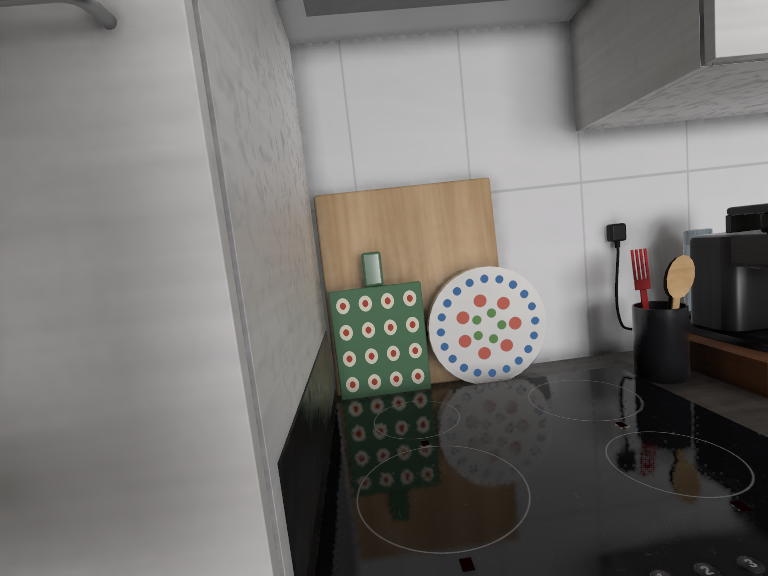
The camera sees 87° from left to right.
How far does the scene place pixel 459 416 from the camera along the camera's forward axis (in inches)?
27.57

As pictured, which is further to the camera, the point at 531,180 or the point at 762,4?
the point at 531,180

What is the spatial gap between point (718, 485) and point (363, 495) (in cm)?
40.6

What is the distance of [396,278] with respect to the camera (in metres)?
0.87

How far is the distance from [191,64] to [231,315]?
16.7 cm

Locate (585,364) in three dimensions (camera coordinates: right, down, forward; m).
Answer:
(0.446, 0.169, 0.901)

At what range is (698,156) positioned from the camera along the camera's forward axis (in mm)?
920

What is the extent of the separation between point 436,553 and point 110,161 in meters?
0.44

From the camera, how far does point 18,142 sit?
0.26 m

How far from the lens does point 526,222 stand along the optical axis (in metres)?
0.91

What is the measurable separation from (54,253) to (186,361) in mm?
111

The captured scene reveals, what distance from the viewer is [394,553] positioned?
0.41 m

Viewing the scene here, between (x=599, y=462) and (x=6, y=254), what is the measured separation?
636mm

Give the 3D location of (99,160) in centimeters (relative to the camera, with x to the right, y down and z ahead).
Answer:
(-18.7, -8.4, 26.7)

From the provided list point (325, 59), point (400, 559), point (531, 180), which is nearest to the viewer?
point (400, 559)

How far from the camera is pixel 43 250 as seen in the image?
0.27 metres

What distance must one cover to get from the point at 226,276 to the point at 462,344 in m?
0.64

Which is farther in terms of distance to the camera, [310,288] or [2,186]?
[310,288]

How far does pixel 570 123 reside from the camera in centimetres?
89.3

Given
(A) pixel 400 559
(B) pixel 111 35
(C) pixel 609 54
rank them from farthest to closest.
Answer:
(C) pixel 609 54
(A) pixel 400 559
(B) pixel 111 35

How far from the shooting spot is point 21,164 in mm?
264

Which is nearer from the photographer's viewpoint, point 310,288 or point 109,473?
point 109,473

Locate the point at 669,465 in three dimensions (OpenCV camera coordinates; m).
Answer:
(0.352, 0.219, 0.502)
